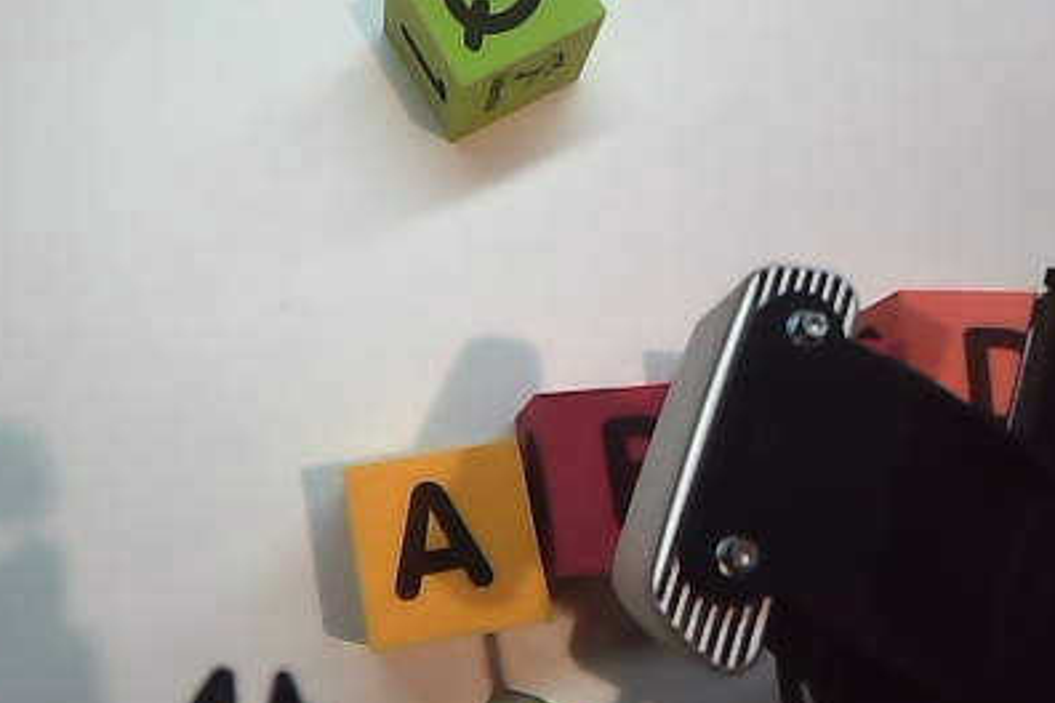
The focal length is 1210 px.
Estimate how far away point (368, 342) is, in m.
0.397
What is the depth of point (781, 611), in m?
0.220
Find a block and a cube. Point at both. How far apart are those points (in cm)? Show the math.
Block: pixel (494, 17), depth ≈ 37.4 cm
Cube: pixel (584, 438), depth ≈ 33.8 cm
Gap in the image plane ≈ 12.6 cm
Depth gap = 37.4 - 33.8 = 3.6 cm
Straight-line distance = √(gap in the image plane² + depth gap²) = √(12.6² + 3.6²) = 13.1 cm
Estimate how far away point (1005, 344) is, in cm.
34.4
